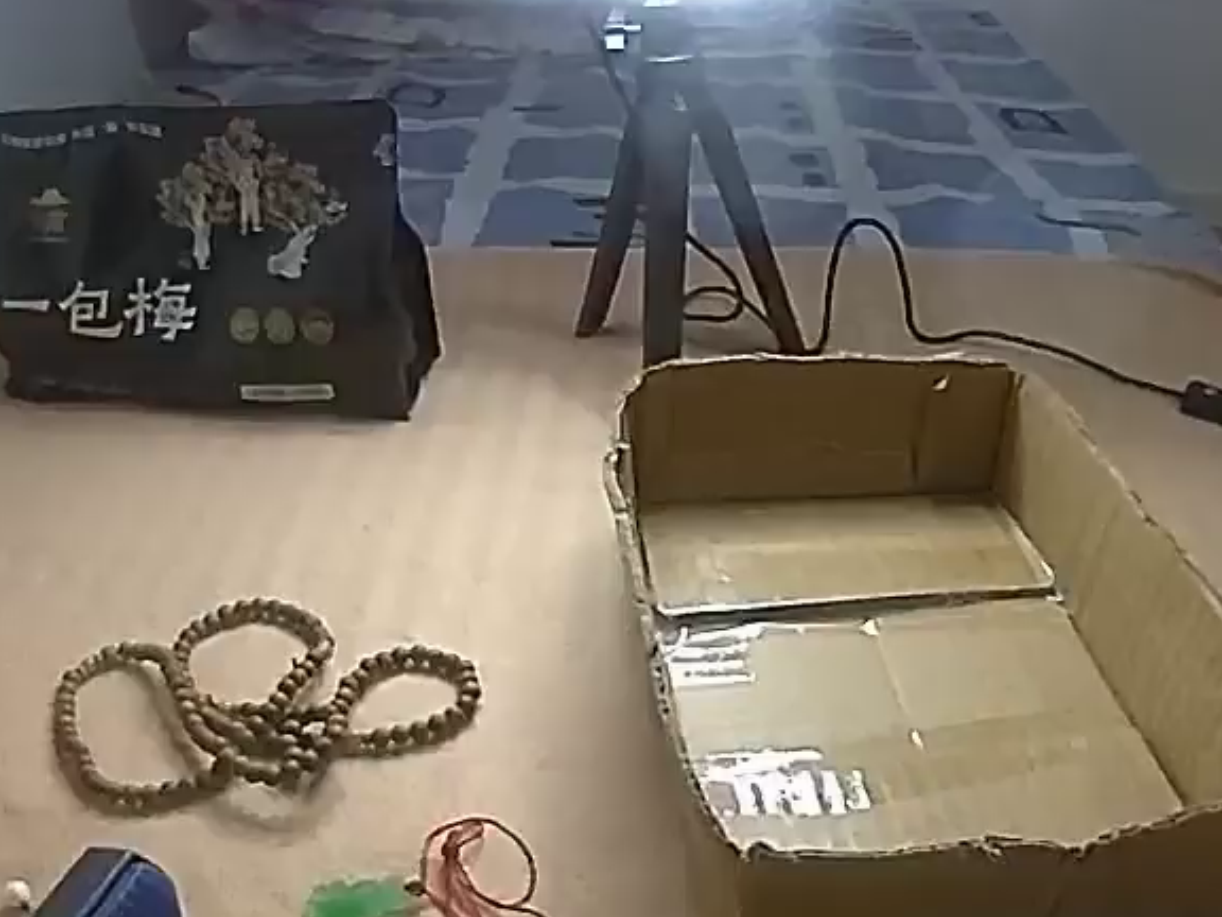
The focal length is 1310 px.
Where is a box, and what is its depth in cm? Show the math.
Position in the image: (966, 724)
Endpoints: (658, 702), (1216, 596)
Span in the image = √((1216 − 658)² + (702 − 596)²) = 568 px
Real span ≈ 18.6 cm
Depth = focal length × real span / span in the image = 1310 × 18.6 / 568 = 42.9 cm
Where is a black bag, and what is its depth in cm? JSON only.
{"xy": [151, 255], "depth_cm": 58.5}
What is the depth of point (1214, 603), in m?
0.388
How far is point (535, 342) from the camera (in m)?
0.684
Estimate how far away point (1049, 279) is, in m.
0.796
